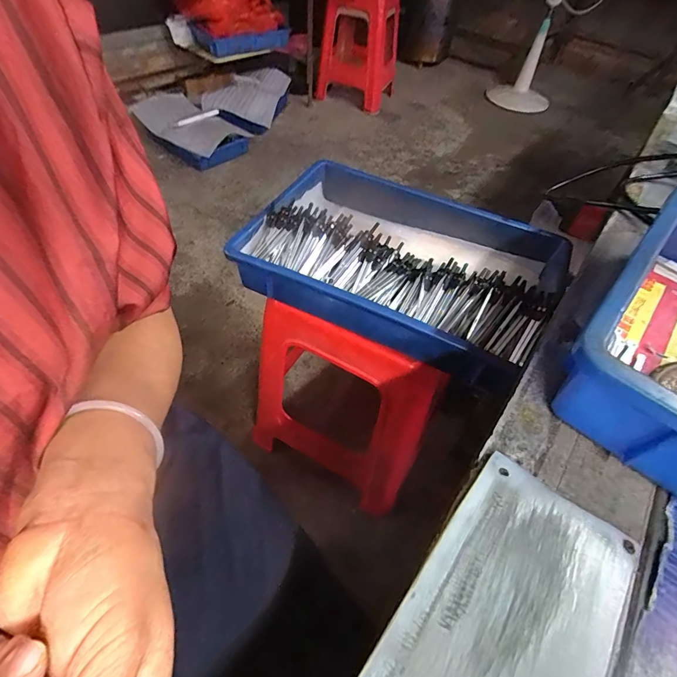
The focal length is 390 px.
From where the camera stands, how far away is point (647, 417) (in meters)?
0.223

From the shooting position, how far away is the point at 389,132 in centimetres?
170.1

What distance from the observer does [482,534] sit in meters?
0.226

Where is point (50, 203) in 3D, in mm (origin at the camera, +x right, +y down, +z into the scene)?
(-131, -61, 178)

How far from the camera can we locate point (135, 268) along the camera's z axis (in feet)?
0.839

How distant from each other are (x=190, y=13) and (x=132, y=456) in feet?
6.669

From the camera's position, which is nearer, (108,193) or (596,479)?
(108,193)

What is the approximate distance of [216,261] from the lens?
1.247 meters

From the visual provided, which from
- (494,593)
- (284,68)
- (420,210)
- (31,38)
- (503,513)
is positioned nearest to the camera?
(31,38)

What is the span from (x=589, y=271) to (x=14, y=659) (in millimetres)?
487

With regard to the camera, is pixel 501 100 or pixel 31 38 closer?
pixel 31 38

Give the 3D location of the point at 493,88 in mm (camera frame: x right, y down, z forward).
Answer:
(770, -1242, 1944)

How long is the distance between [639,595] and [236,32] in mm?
2078

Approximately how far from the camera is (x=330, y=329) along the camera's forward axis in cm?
54.3

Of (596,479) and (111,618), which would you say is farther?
(596,479)

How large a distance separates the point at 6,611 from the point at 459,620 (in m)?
0.201

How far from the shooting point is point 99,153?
0.190 metres

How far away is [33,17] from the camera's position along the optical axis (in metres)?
0.164

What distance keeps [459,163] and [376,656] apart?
1.708 m

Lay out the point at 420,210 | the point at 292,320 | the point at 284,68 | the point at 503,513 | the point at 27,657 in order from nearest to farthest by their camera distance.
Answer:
the point at 27,657 → the point at 503,513 → the point at 292,320 → the point at 420,210 → the point at 284,68

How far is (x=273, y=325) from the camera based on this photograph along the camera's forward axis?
60.9 centimetres

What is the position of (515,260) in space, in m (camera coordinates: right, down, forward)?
(0.278, -0.123, 0.615)

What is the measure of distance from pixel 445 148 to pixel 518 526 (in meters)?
1.883
